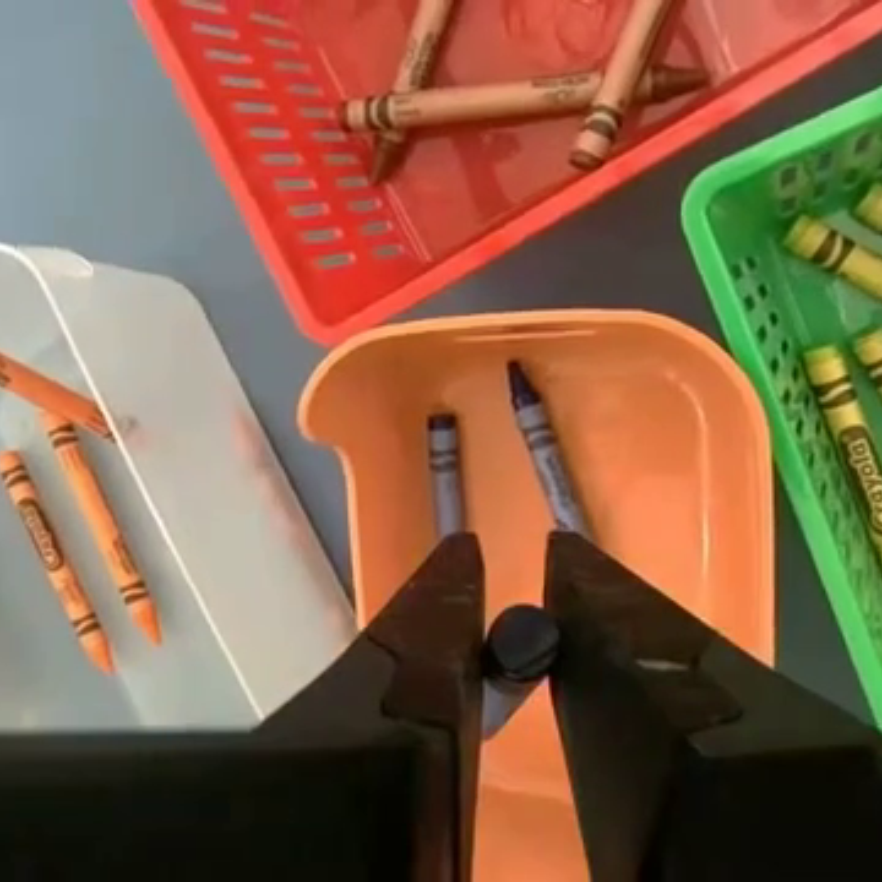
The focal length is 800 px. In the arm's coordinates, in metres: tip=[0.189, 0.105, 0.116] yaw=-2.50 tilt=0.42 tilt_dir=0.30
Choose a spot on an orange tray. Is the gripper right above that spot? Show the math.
Orange tray: pixel (692, 493)
Where the gripper would land: (646, 420)
Gap right in the image ≈ 0.013 m
Gap up in the image ≈ -0.019 m
Image right, in the arm's axes = (cos(yaw), sin(yaw)) = (cos(-2.50), sin(-2.50)) = (-0.801, -0.598)
Image up, in the arm's axes = (-sin(yaw), cos(yaw)) = (0.598, -0.801)
Move = gap right × image right + gap up × image up = 0.013 × (-0.801, -0.598) + (-0.019) × (0.598, -0.801) = (-0.022, 0.007) m
Target = tip + move = (0.189, 0.105) + (-0.022, 0.007) = (0.167, 0.112) m
Length of the move = √((-0.022)² + 0.007²) = 0.023 m
Lined up (within 0.02 m)? 0.023 ≥ 0.02, so no
